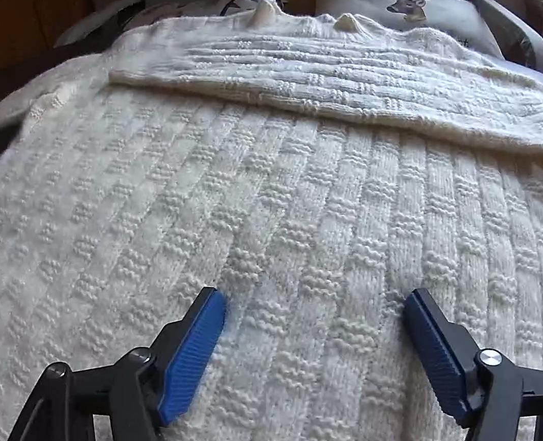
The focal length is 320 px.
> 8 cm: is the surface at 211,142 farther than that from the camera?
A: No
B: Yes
B
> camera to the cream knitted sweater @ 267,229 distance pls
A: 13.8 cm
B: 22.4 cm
A
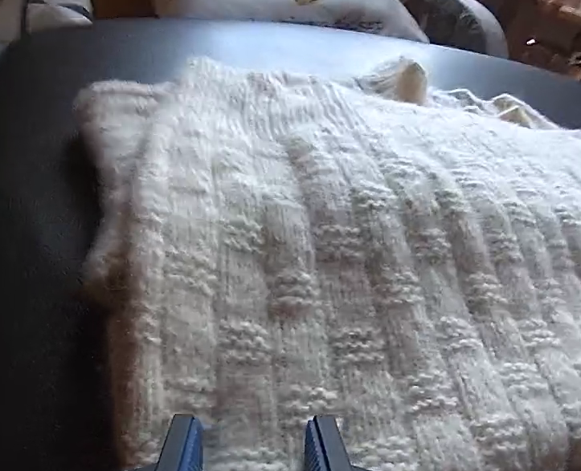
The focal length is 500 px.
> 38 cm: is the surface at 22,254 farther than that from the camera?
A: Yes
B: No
B
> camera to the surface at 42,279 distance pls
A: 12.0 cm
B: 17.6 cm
B
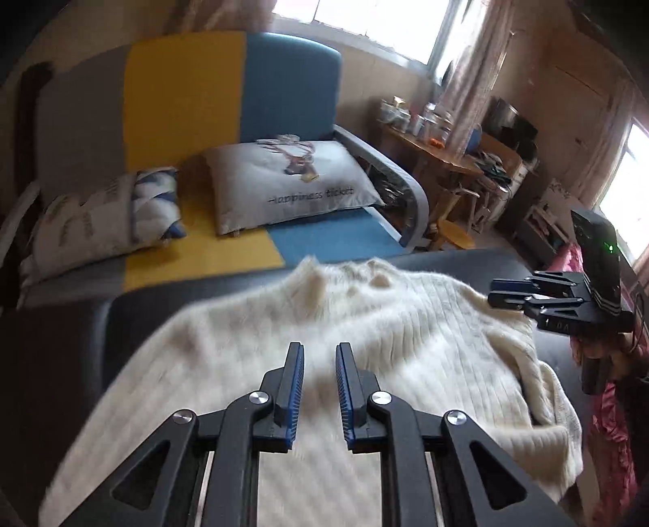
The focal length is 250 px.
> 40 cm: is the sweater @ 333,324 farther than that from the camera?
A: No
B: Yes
A
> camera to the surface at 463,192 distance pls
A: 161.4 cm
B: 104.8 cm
B
